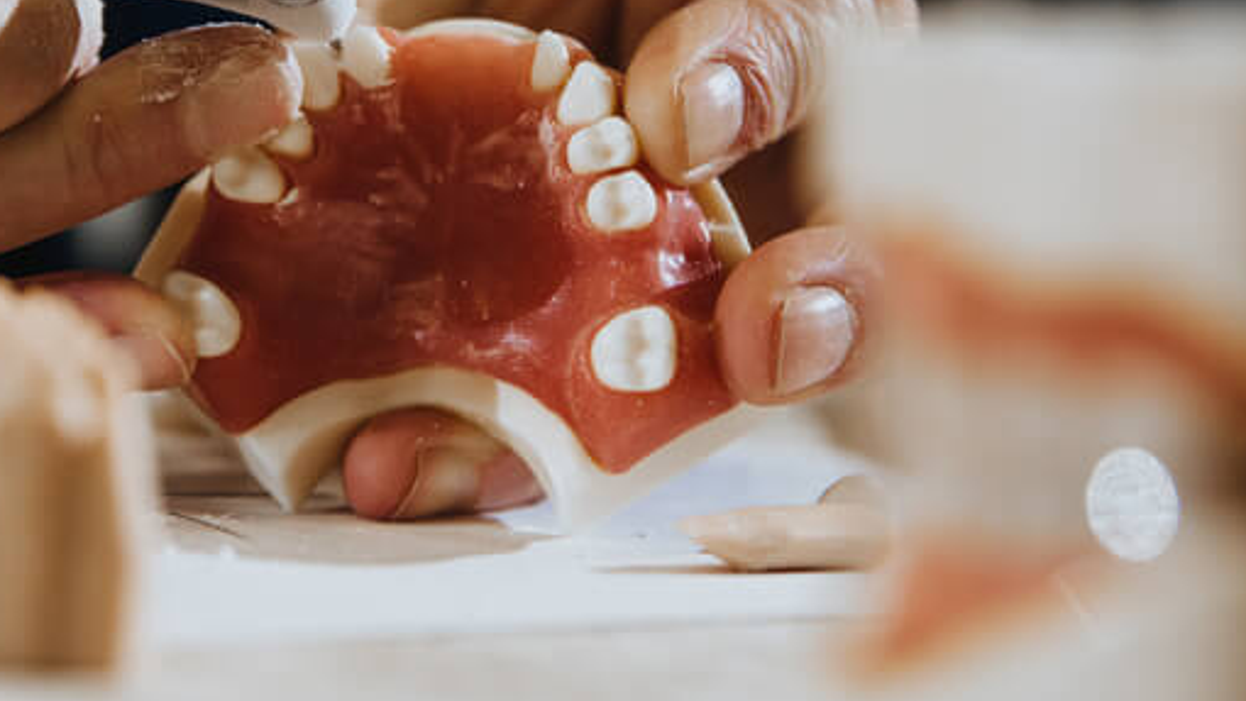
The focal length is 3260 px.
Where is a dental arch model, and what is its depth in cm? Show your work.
Position in the image: (455, 269)
Endpoints: (167, 216), (709, 313)
Size in the image = sqrt((709 - 167)**2 + (313 - 216)**2) = 551 px
True size ~ 6.1 cm
Distance = focal length * true size / size in the image = 3260 * 6.1 / 551 = 36.1 cm
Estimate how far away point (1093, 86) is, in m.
0.229
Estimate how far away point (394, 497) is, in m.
0.353
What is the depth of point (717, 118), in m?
0.364
